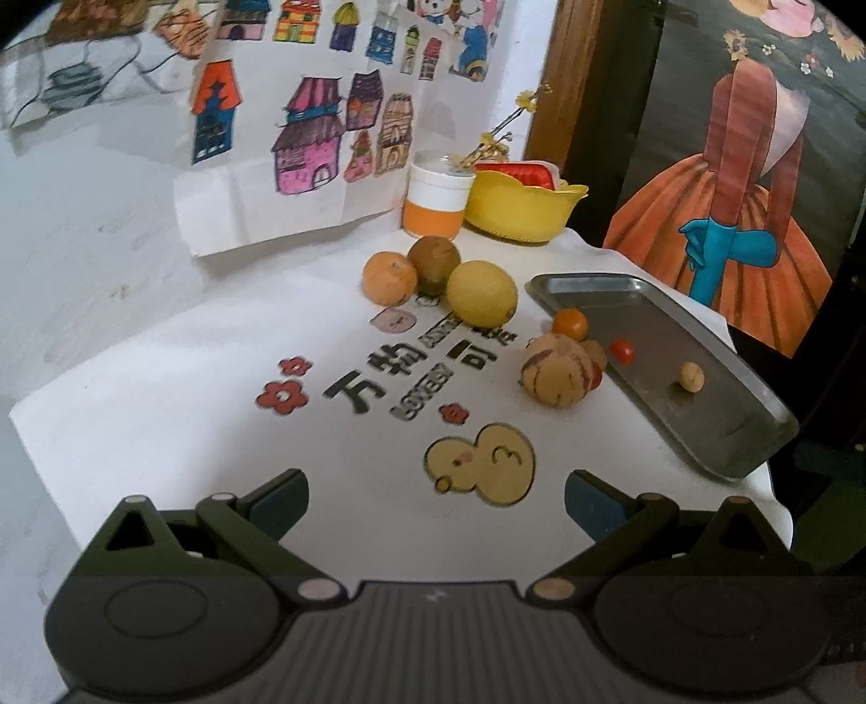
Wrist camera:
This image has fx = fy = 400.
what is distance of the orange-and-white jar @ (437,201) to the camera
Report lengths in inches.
~18.2 inches.

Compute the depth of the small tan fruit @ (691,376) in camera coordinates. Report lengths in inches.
~12.4 inches.

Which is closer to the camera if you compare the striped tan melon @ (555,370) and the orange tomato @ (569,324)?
The striped tan melon.

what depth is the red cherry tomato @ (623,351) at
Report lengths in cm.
~33.0 centimetres.

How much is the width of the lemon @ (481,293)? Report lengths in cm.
~6.0 centimetres.

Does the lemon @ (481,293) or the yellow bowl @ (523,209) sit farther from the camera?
The yellow bowl.

